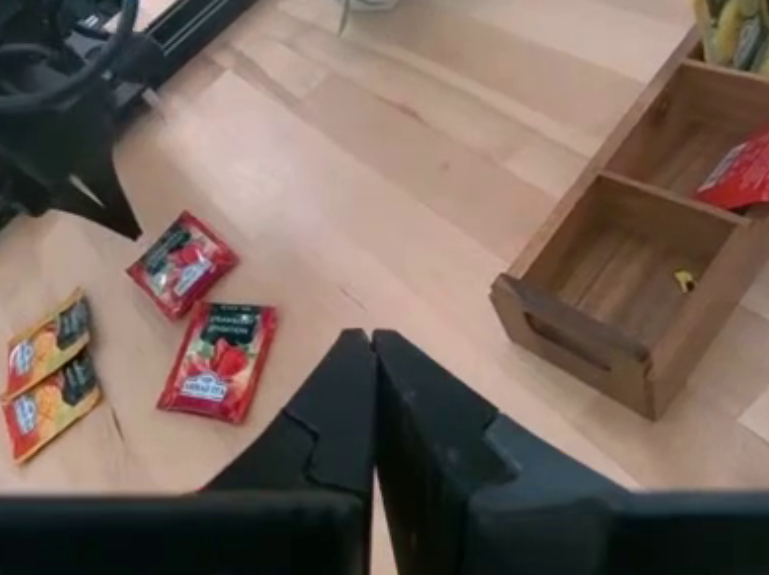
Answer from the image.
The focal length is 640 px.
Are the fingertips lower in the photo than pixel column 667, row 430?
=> No
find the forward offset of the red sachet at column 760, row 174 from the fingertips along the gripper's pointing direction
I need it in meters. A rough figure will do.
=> 0.17 meters
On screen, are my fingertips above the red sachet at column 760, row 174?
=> No
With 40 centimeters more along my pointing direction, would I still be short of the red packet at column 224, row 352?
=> No
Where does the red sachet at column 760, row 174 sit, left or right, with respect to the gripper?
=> Right
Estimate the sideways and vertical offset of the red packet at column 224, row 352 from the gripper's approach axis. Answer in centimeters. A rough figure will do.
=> 7 centimeters to the left, 14 centimeters down
